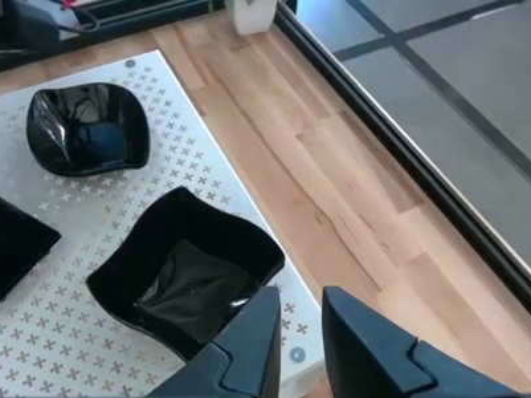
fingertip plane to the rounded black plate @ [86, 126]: 8.9 in
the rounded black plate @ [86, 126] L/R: left
